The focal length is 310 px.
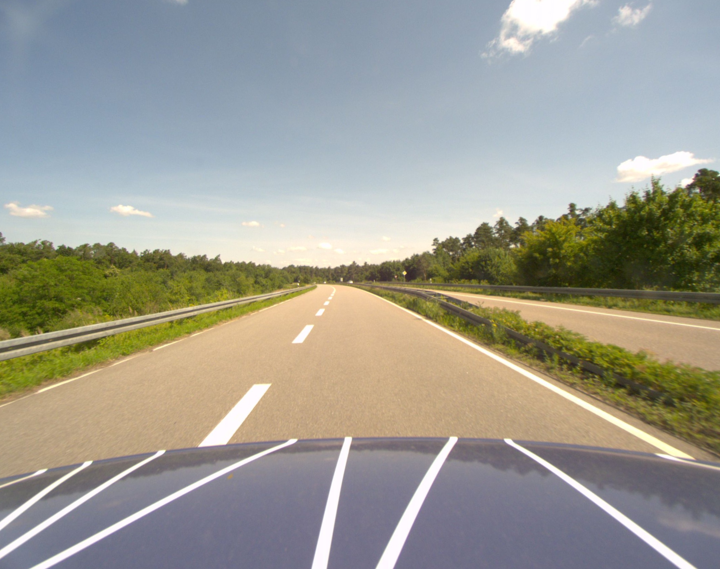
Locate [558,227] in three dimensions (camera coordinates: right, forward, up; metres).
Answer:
(13.12, 21.14, 3.77)

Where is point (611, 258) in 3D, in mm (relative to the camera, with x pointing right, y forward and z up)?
(12857, 16523, 1322)

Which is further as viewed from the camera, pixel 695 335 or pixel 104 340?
pixel 695 335

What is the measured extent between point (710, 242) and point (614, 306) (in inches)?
230

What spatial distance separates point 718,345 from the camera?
6799 mm

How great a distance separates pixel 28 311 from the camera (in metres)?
32.7

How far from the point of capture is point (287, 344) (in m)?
8.21

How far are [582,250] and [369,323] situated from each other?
732 inches

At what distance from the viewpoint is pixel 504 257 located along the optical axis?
2827 inches

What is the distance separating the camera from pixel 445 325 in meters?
9.83

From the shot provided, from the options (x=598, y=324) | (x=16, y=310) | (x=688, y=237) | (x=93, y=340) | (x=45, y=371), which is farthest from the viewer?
(x=16, y=310)

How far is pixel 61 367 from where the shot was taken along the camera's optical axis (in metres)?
5.48

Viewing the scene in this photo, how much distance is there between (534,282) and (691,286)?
7.57 m

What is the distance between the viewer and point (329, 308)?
1797 cm

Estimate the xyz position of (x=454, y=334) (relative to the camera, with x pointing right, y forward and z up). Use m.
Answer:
(2.62, 8.82, -1.40)

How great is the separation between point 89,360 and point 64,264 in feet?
136

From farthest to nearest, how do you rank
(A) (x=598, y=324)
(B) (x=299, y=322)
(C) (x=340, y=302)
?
1. (C) (x=340, y=302)
2. (B) (x=299, y=322)
3. (A) (x=598, y=324)

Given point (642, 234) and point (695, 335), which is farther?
point (642, 234)

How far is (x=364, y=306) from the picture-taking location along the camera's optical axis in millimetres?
18299

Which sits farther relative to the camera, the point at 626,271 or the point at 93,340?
the point at 626,271

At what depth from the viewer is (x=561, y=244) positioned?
833 inches

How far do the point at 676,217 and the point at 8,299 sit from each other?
5469cm

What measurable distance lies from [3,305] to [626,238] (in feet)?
174
